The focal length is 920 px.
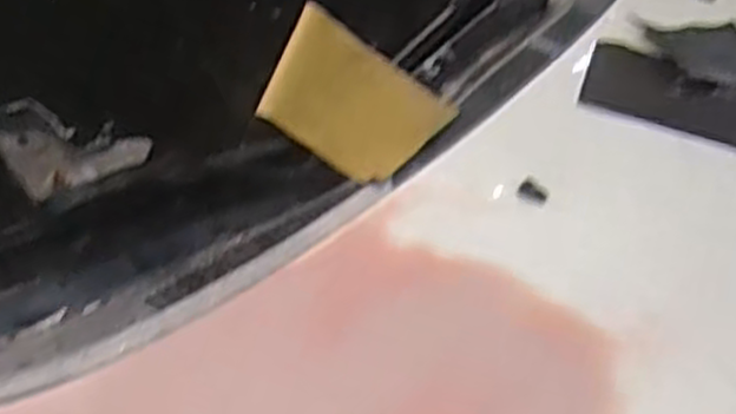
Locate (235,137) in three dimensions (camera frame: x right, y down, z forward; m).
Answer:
(-0.118, -0.062, 0.818)

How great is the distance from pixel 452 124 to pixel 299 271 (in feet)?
0.810

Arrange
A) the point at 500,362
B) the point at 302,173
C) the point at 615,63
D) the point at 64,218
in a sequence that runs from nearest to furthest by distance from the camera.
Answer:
the point at 500,362
the point at 64,218
the point at 302,173
the point at 615,63

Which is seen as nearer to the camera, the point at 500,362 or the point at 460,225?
the point at 500,362

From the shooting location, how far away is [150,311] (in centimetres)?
63.5

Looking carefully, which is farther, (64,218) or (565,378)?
(64,218)

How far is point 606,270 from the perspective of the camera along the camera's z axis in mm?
695

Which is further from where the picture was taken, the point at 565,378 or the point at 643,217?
the point at 643,217

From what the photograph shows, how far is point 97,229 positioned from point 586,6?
0.649m

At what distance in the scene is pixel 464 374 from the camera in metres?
0.597

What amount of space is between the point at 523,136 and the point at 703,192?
15.9 centimetres

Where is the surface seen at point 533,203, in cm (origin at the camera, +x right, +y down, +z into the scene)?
(13.5, -0.3, 75.1)

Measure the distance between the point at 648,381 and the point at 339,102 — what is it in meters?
0.356

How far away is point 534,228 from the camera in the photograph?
2.377ft

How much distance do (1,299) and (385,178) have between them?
0.310 meters

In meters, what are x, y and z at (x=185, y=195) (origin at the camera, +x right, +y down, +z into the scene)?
(-0.146, -0.009, 0.732)

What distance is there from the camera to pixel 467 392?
23.07 inches

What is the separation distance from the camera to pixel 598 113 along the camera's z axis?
2.833 ft

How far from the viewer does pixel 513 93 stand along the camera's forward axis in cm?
89.0

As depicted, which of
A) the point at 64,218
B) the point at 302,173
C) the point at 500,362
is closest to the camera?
the point at 500,362

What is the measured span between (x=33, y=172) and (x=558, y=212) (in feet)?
1.339

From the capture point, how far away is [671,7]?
1067mm

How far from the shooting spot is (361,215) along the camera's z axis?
72.4cm
